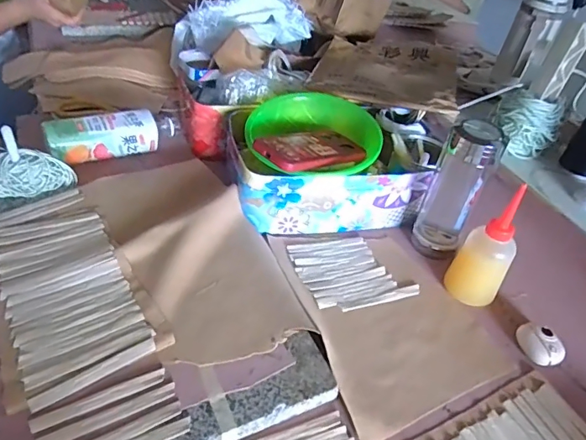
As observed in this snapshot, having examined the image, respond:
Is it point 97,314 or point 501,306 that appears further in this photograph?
point 501,306

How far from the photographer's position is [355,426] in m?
0.454

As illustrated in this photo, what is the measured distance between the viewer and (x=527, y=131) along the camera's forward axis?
0.700 meters

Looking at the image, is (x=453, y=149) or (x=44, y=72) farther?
(x=44, y=72)

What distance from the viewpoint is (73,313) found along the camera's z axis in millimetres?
482

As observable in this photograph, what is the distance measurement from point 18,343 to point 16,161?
0.256m

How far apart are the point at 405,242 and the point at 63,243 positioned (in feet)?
1.478

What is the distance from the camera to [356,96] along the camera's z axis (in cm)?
75.0

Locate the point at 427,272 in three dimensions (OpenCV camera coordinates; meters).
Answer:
(0.182, 0.071, 0.631)

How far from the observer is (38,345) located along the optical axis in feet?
1.469

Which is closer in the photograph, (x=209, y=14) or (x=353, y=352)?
(x=353, y=352)

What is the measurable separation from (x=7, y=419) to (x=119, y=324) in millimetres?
122

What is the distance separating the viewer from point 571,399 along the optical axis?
0.511m

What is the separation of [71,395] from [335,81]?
589 millimetres

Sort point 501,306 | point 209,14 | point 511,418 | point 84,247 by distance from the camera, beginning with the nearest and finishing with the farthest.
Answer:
point 511,418 < point 84,247 < point 501,306 < point 209,14

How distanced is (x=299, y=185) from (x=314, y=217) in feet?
0.210

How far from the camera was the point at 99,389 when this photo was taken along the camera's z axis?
16.70 inches

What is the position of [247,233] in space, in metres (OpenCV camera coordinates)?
(-0.061, 0.018, 0.619)

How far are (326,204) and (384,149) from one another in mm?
137

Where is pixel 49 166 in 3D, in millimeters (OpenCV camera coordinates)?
(-325, -71, 622)

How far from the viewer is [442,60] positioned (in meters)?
0.932

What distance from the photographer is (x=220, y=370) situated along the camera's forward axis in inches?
18.04

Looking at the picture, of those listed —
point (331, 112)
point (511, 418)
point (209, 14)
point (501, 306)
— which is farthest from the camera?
point (209, 14)
